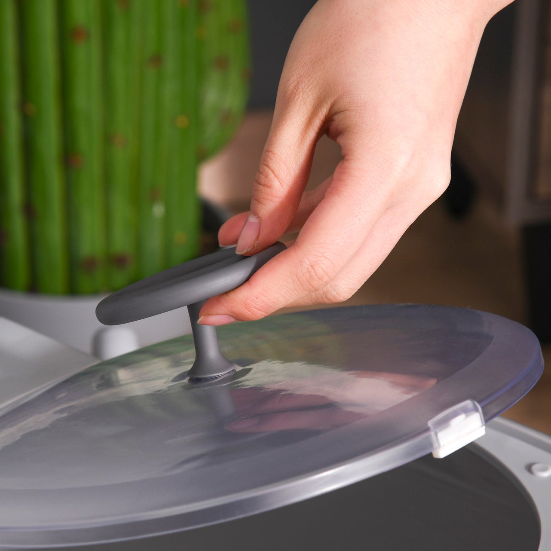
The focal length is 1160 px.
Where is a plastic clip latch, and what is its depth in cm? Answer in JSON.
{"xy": [457, 428], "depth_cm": 39.9}
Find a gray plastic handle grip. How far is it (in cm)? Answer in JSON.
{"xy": [189, 295], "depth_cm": 42.2}
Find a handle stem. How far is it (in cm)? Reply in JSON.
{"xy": [206, 349], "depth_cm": 45.4}
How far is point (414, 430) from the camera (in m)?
0.39
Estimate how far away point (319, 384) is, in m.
0.43
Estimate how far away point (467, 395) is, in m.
0.41
